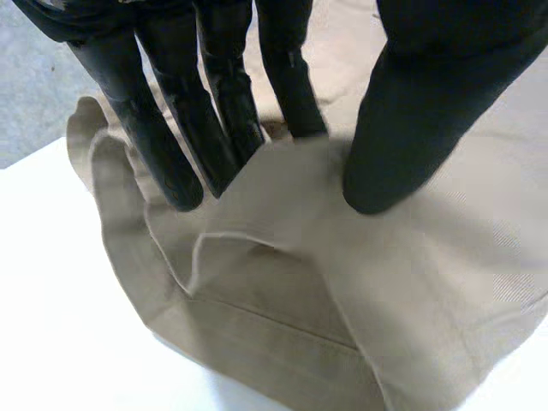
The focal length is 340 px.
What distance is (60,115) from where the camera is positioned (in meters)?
0.605

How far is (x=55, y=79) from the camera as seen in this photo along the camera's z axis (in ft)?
1.901

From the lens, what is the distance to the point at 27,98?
571mm

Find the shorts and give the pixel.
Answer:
(300, 300)

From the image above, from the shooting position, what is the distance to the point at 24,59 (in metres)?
0.548

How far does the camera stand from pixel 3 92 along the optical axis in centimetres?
55.2

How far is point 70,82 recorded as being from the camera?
1.944 ft

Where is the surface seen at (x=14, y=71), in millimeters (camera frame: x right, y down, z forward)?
(-428, -226, 549)

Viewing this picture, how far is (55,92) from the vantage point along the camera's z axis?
23.10 inches

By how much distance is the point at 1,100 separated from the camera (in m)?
0.555
